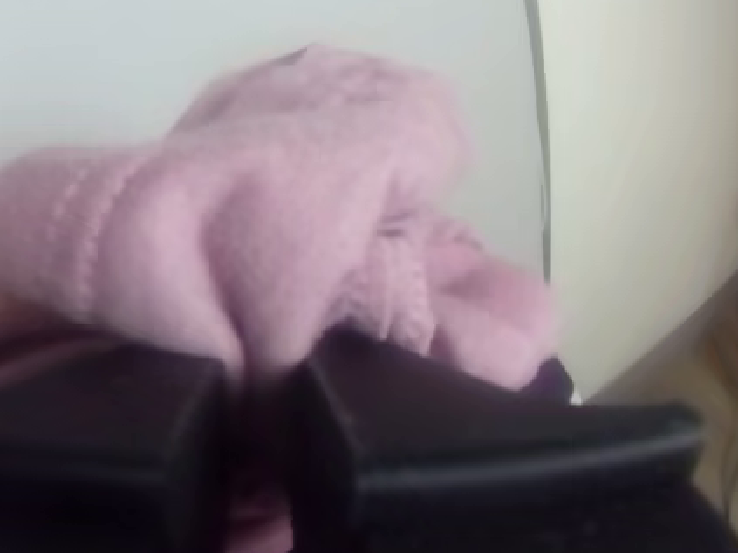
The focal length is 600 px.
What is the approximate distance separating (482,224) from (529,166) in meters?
0.081

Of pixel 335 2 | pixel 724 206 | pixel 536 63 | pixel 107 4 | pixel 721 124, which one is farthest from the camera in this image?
pixel 724 206

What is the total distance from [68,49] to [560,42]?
1.500ft

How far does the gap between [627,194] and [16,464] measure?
82.0 cm

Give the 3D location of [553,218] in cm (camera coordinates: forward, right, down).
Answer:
(69.8, 22.4, -6.2)

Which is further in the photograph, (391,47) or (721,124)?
(721,124)

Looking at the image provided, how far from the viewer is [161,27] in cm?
36.7

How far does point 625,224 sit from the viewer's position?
2.615ft

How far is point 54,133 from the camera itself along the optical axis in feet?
1.230

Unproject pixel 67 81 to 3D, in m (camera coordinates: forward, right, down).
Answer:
(0.357, -0.206, -0.130)

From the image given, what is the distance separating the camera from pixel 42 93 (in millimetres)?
353

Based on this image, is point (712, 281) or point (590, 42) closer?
point (590, 42)

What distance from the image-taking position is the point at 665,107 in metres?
0.699

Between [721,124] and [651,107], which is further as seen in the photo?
[721,124]

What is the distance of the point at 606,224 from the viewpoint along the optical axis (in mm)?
767

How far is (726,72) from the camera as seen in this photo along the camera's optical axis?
2.440ft

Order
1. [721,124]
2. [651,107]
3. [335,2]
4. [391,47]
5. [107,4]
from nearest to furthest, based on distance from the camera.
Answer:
1. [107,4]
2. [335,2]
3. [391,47]
4. [651,107]
5. [721,124]

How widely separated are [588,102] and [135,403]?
2.141ft

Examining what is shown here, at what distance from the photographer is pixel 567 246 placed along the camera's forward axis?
2.455 ft

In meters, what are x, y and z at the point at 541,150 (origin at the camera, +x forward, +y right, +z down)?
(0.624, 0.190, -0.129)

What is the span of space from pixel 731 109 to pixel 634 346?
1.540 feet

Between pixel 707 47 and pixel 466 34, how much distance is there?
43.7 centimetres

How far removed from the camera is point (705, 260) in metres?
1.051
